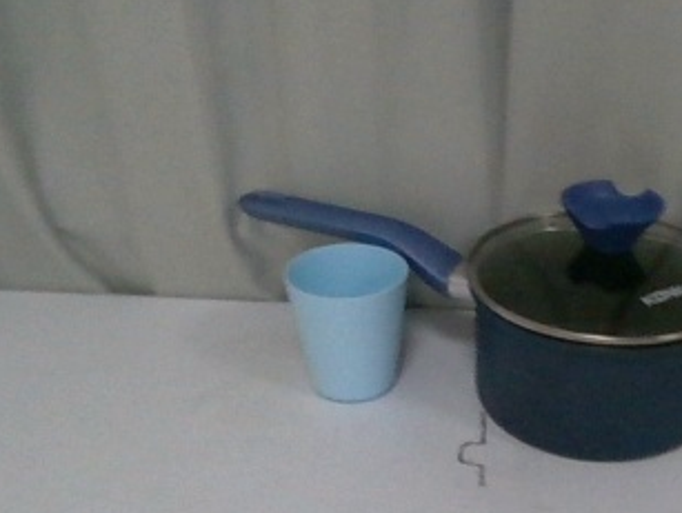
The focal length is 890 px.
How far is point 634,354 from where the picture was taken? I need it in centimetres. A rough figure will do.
46 centimetres
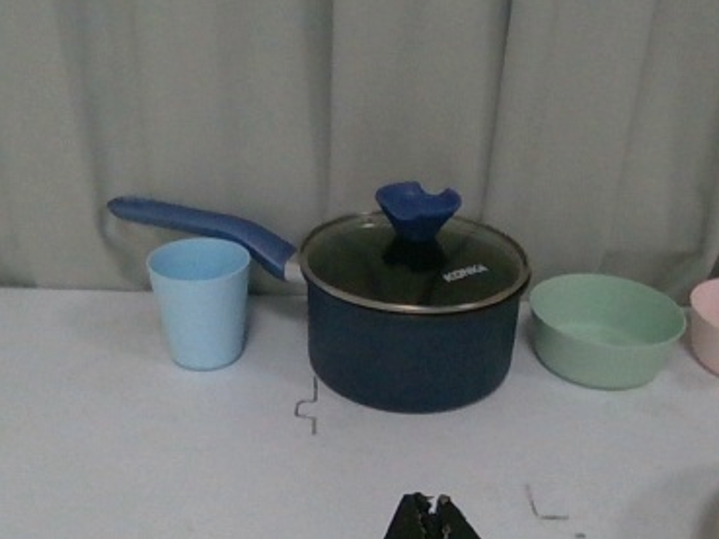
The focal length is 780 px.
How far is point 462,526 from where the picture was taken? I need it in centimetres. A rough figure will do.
9 centimetres
